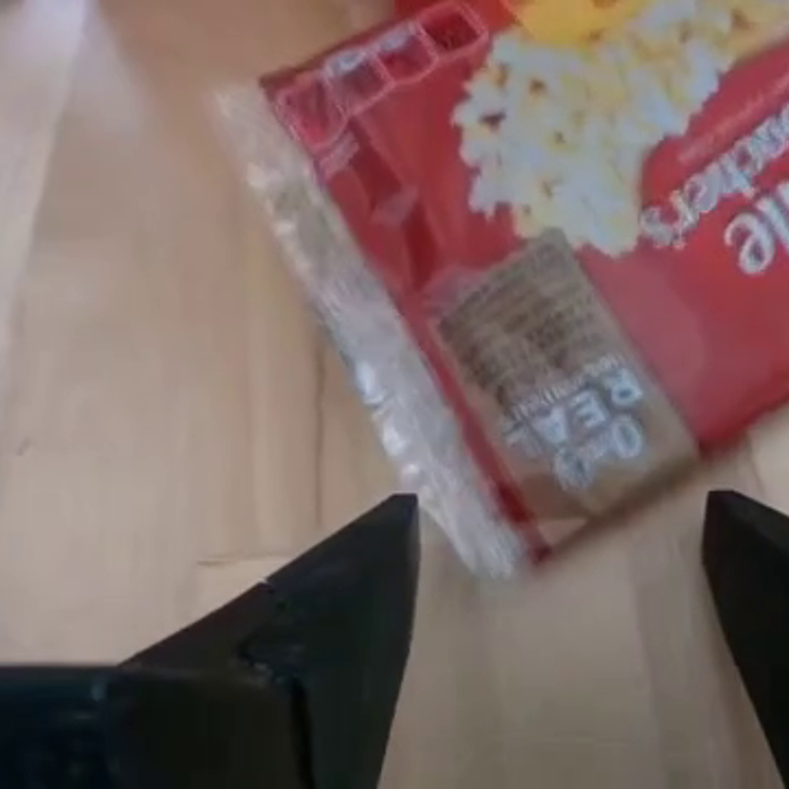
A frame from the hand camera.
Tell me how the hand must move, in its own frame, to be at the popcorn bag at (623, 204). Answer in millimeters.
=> You'd move 11mm right, 44mm up and 25mm forward.
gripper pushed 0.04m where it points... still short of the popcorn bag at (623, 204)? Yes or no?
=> No
